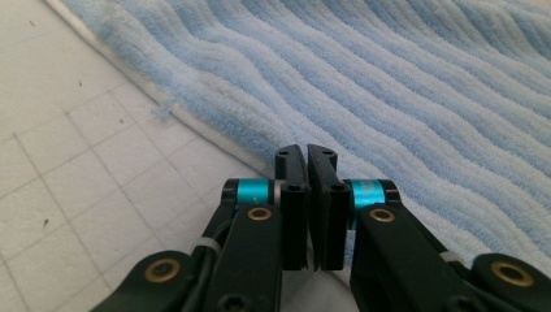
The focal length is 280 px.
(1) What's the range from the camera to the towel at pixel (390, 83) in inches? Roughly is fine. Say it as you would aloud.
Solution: Six inches
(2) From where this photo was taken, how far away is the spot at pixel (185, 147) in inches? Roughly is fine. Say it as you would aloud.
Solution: Five inches
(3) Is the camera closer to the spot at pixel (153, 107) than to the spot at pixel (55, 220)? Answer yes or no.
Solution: No
